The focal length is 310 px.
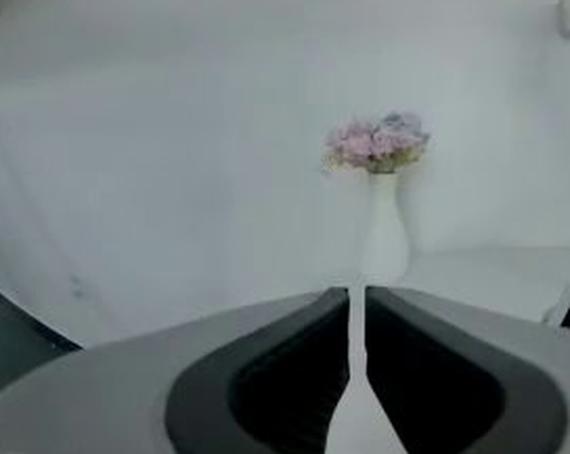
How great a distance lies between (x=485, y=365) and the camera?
62 mm

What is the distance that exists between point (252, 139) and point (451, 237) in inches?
23.46

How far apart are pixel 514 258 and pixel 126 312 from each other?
132.5cm

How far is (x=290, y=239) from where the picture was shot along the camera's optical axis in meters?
0.90

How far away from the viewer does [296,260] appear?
907mm

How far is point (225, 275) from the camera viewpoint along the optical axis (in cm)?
102.0

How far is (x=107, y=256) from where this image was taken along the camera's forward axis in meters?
1.25

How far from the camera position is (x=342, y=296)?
10.7 cm

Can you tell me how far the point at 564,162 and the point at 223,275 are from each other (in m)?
1.00

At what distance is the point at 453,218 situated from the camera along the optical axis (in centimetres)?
71.0

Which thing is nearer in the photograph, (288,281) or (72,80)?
(288,281)

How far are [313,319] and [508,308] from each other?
0.49 metres

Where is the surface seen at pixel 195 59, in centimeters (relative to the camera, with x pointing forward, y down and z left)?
(90.9, -50.3, 30.1)

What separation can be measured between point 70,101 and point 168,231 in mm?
755

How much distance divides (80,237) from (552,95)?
5.633 ft

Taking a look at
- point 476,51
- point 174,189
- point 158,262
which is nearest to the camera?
point 476,51

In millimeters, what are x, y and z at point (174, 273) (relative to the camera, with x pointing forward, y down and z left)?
(1108, 160, 366)

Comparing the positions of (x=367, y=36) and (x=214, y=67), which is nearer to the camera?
(x=367, y=36)

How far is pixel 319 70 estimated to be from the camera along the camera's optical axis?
75.9cm

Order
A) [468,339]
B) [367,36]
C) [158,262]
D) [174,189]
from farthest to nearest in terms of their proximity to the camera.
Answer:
[158,262] > [174,189] > [367,36] > [468,339]

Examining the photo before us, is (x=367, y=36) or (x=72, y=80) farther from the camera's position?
(x=72, y=80)

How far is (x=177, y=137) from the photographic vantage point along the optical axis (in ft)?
3.25

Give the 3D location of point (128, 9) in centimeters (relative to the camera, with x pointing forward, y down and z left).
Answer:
(99.9, -76.5, 64.0)
